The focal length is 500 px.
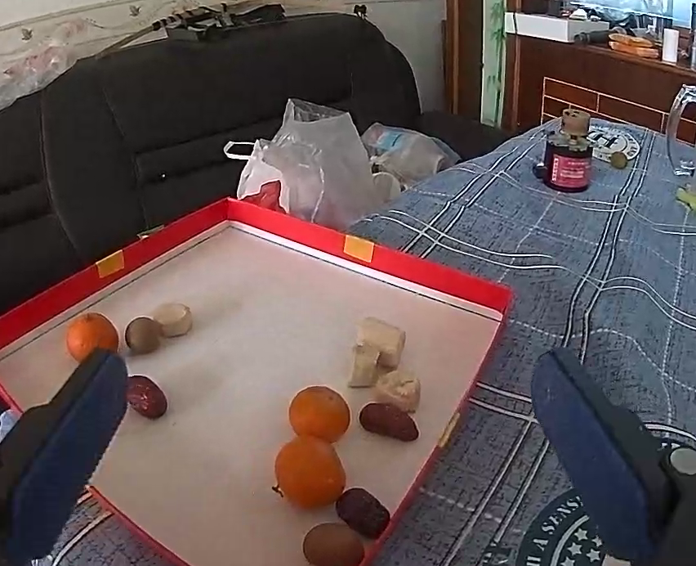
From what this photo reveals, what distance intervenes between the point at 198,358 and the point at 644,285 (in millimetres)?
349

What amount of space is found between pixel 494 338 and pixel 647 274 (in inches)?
7.77

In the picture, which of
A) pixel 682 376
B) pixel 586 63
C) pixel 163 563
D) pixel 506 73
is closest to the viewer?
pixel 163 563

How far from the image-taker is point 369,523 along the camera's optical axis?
0.688 ft

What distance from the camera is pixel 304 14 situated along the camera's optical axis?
136.2cm

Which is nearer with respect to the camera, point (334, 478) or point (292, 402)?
point (334, 478)

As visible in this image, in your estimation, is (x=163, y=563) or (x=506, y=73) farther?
(x=506, y=73)

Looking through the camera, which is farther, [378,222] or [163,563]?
[378,222]

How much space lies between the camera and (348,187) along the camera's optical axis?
88.7 centimetres

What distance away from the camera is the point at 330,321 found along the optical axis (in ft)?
1.131

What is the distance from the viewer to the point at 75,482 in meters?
0.079

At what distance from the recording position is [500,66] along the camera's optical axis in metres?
1.524

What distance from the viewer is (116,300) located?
0.341m

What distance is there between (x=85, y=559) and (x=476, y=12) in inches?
67.81

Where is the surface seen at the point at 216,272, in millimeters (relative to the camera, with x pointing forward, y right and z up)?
(384, -102, 7)

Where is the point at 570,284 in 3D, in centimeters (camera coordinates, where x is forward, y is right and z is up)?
(37.0, 17.5, -0.5)

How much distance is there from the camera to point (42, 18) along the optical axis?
0.956 meters

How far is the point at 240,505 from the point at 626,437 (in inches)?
7.65

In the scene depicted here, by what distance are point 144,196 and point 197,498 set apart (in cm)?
92.4

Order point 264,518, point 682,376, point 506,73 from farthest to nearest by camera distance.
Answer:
point 506,73, point 682,376, point 264,518

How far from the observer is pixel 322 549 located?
0.635ft

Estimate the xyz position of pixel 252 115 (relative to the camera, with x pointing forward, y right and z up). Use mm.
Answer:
(1157, -231, 402)

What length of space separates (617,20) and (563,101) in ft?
1.019
